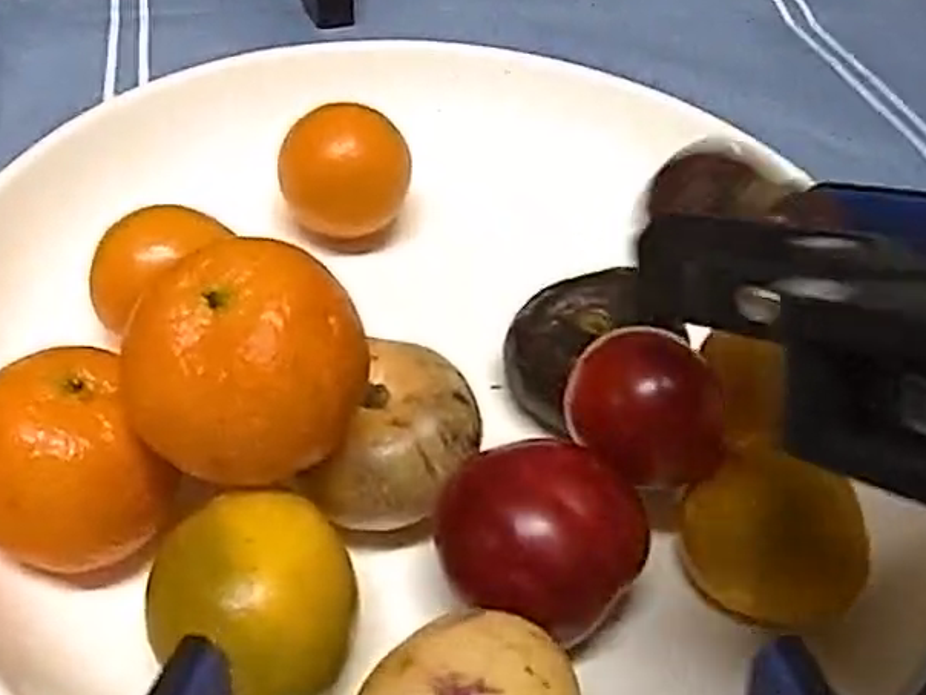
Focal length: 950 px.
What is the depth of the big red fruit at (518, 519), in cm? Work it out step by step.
Physical span ≈ 3.7 cm
Edges: (457, 474), (620, 594)
Apparent span = sqrt((620 - 457)^2 + (594 - 474)^2) = 202 px
Distance from the camera = focal length * physical span / apparent span = 950 * 3.7 / 202 = 17.4 cm
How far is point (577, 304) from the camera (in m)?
0.221
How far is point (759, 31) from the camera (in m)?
0.400
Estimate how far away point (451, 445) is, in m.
0.184
